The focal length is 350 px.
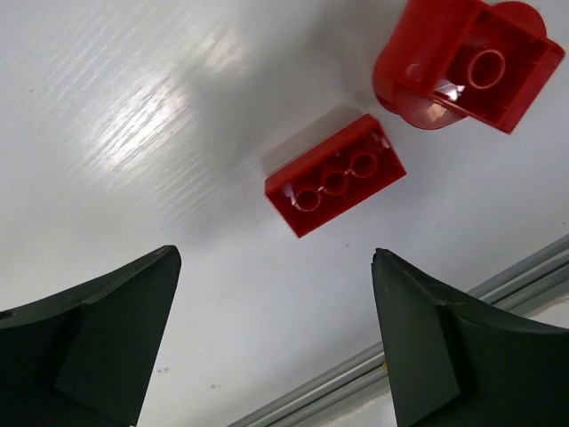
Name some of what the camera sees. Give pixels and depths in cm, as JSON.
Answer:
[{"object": "flat red brick", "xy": [335, 174], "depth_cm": 17.4}, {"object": "rounded red brick", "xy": [467, 58], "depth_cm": 12.0}]

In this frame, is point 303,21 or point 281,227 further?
point 281,227

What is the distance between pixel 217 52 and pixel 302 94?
0.146 ft

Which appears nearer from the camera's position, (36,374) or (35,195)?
(36,374)

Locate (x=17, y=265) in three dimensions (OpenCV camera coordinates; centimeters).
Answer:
(-16.1, 2.9, 20.8)

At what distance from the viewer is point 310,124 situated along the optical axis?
17.8cm

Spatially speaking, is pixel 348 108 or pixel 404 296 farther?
pixel 348 108

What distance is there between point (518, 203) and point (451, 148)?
0.198 feet

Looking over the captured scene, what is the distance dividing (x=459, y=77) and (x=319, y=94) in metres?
0.07

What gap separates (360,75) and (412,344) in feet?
0.41

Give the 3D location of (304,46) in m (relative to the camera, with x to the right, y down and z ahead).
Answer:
(0.009, -0.079, 0.161)

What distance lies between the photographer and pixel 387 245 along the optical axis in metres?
0.21

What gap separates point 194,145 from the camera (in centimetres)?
18.0

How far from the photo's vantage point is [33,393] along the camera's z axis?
70 mm

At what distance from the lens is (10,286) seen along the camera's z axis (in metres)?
0.21

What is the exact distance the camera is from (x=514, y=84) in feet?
0.41

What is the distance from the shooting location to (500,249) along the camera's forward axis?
0.727 feet

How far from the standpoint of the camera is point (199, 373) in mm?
261
